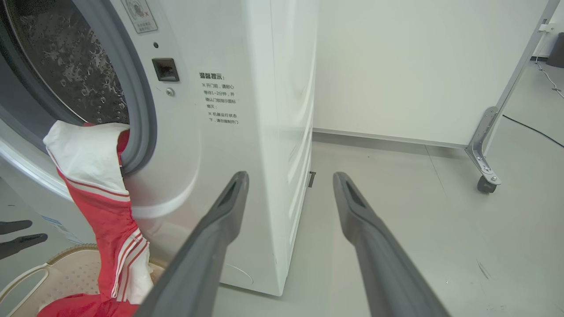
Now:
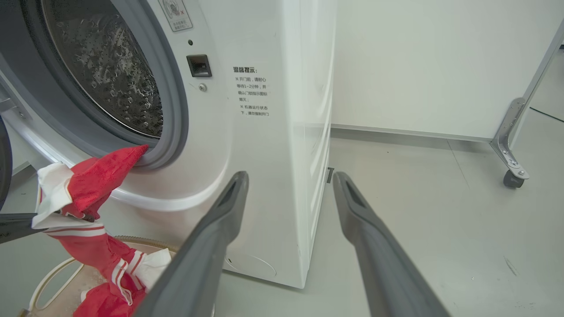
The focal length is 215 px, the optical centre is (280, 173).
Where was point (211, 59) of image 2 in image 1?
[178, 63]
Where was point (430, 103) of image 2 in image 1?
[408, 110]
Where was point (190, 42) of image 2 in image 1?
[155, 45]
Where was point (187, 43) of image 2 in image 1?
[152, 45]
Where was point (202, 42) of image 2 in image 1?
[168, 45]
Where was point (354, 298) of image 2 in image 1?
[332, 304]
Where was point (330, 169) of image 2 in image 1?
[312, 173]
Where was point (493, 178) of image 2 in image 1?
[467, 183]
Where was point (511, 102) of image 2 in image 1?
[485, 110]
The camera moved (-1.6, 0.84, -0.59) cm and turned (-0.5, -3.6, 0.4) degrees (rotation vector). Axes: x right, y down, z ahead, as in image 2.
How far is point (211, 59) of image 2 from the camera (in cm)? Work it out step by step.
Same point in image 1: (178, 63)
Lens distortion: small
Corrected for the turn = (178, 63) rotated by (0.5, 3.6, -0.4) degrees = (193, 64)
Shift in x = 193 − 211 = -18 px
Pixels from centre = 193 − 280 = -87 px
Depth = (focal length × move right − pixels from centre × move ahead) / shift = (215 × (-1.6) − (-87) × (-0.59)) / (-18) = (-344 − 51.33) / (-18) = -395.33 / (-18) = 22.0 cm
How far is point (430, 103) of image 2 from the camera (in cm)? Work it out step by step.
Same point in image 1: (408, 110)
Lens distortion: small
Corrected for the turn = (408, 110) rotated by (0.5, 3.6, -0.4) degrees = (427, 104)
Shift in x = 427 − 430 = -3 px, too small to triangulate
Depth ≈ 73.2 cm
